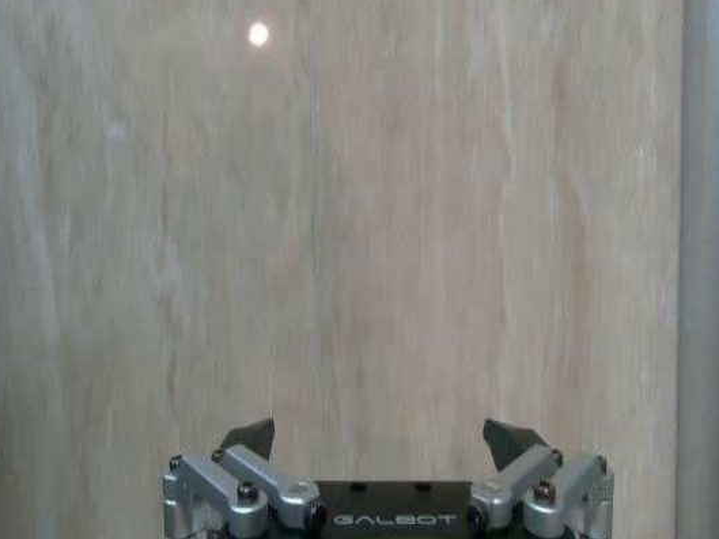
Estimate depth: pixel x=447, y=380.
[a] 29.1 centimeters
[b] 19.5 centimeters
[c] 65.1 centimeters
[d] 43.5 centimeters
[a] 29.1 centimeters
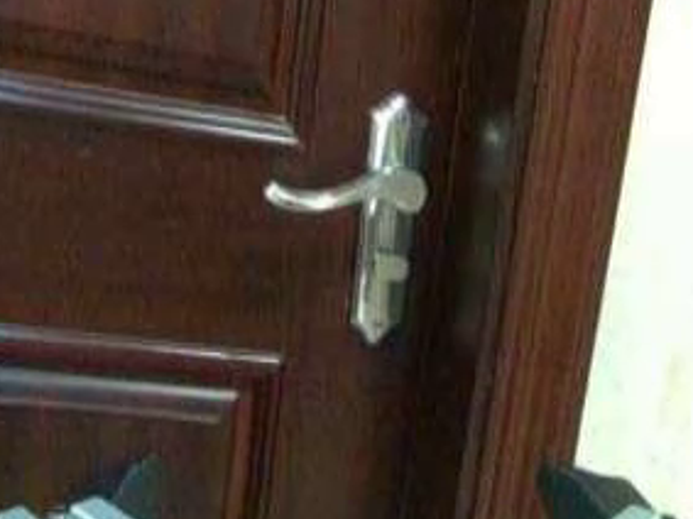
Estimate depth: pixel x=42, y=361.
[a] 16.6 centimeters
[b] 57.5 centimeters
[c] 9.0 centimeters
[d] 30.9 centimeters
[b] 57.5 centimeters
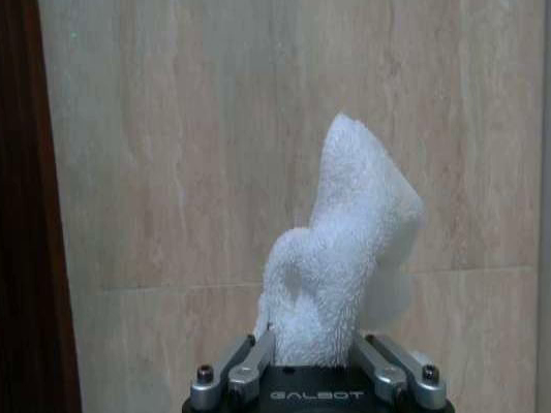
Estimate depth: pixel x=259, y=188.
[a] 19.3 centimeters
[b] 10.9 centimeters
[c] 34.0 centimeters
[c] 34.0 centimeters
